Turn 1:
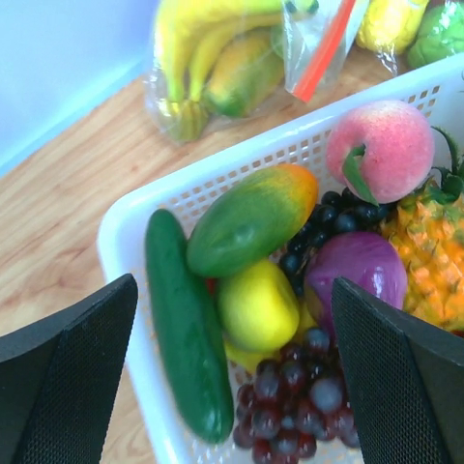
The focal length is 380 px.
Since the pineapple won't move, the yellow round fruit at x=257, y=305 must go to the right in the image to meet it.
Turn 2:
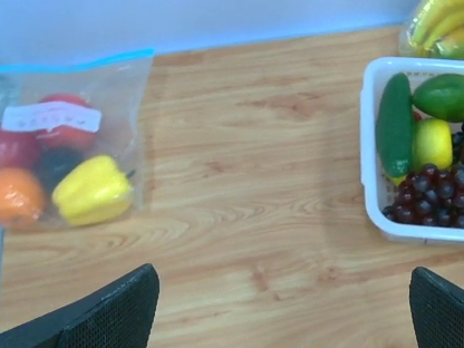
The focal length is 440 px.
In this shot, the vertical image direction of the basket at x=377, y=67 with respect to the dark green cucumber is up.
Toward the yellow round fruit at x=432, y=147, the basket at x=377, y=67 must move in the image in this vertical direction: down.
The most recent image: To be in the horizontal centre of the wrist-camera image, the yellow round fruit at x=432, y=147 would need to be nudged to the left.
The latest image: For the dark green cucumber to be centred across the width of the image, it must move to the left.
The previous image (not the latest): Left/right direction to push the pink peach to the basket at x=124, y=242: left.
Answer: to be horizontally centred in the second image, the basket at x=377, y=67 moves left.
